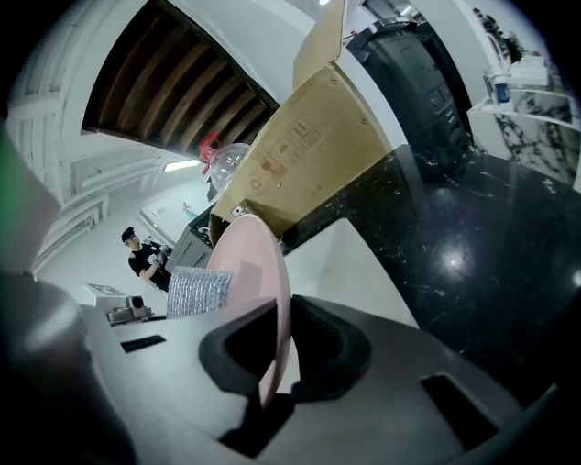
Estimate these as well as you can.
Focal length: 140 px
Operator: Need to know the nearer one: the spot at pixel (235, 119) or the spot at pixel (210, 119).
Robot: the spot at pixel (210, 119)
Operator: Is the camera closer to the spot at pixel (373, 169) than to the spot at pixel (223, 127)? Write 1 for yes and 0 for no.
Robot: 1
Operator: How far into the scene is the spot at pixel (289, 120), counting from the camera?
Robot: 26.9 cm
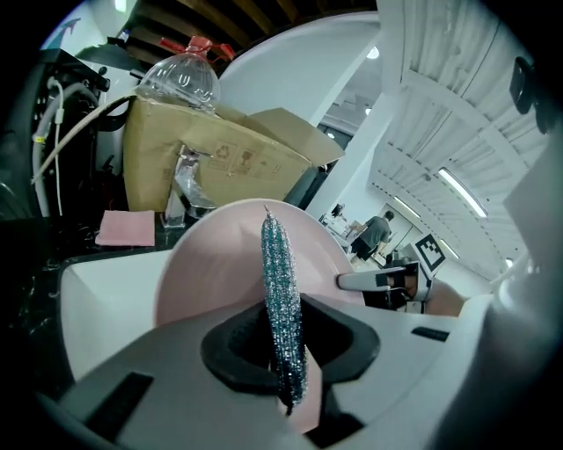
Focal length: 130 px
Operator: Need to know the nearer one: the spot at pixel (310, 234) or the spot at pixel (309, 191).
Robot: the spot at pixel (310, 234)
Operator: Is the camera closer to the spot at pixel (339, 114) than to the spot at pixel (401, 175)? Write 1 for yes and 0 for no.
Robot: 0
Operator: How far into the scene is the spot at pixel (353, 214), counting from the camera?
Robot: 459.6 cm
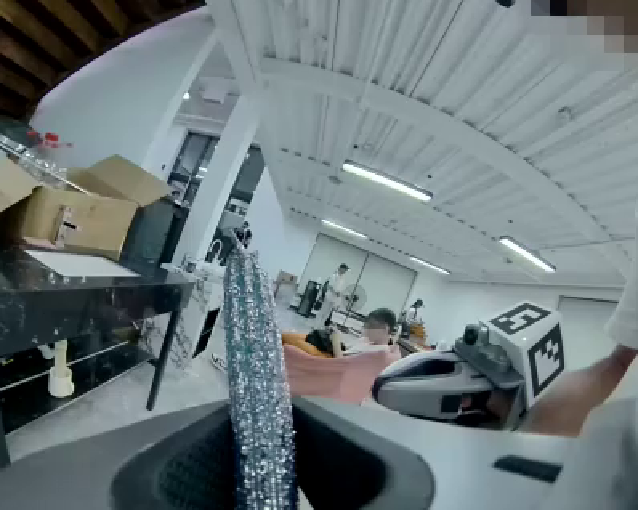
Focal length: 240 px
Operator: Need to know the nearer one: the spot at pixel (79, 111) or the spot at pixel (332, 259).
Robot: the spot at pixel (79, 111)
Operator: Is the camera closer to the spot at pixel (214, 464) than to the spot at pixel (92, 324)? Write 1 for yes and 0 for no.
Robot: 1
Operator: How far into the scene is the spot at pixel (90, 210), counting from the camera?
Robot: 79.2 cm
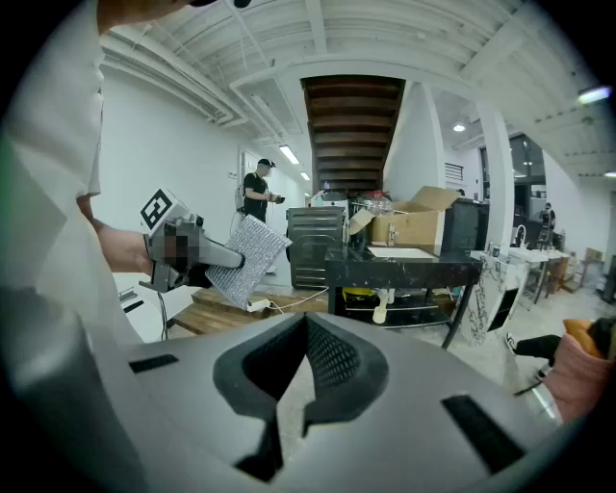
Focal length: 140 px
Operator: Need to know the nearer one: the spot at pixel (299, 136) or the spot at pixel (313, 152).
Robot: the spot at pixel (313, 152)
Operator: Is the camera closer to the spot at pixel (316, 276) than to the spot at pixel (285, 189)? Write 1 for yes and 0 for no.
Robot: 1
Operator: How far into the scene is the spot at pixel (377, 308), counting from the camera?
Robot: 91.0 cm
